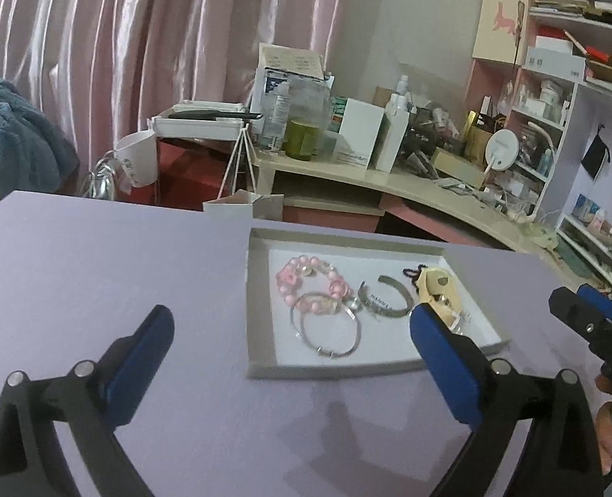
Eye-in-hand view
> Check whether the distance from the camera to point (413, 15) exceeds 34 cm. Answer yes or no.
yes
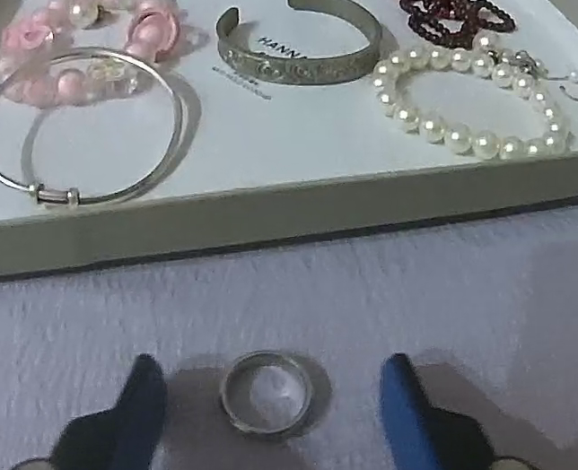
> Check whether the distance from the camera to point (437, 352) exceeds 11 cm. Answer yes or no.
yes
